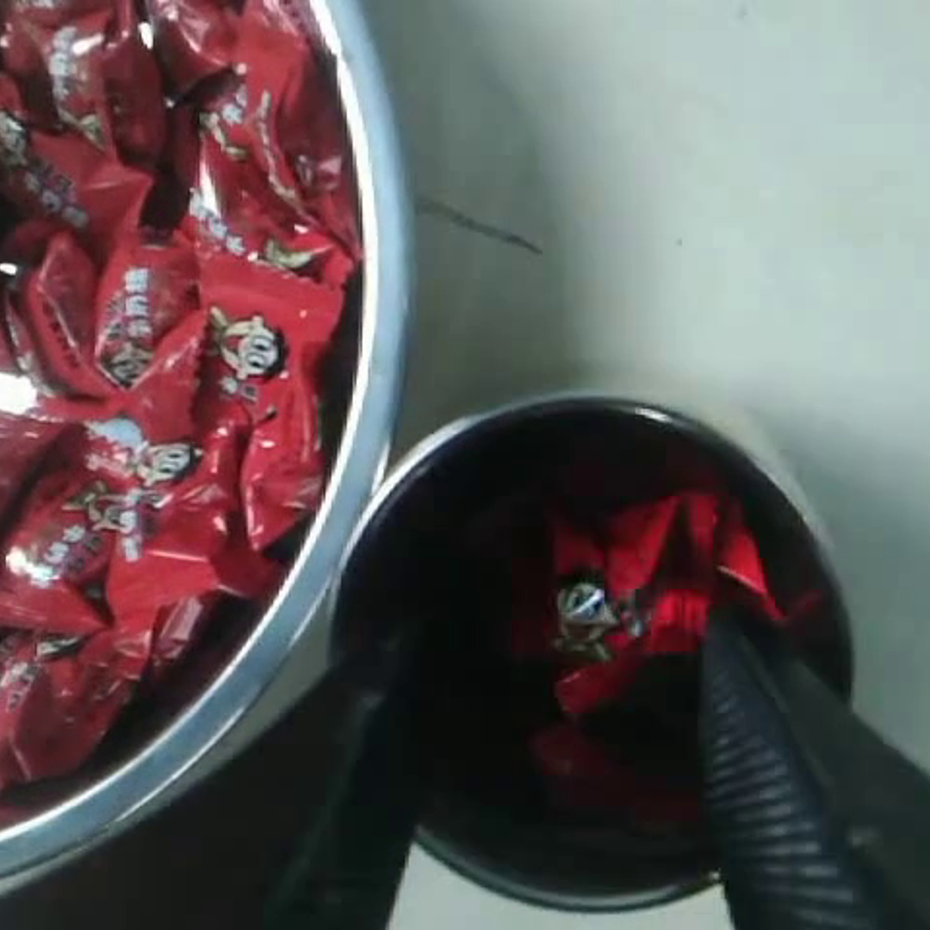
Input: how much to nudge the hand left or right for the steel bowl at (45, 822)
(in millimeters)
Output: left 92
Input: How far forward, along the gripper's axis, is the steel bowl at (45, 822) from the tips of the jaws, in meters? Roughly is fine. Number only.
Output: 0.04
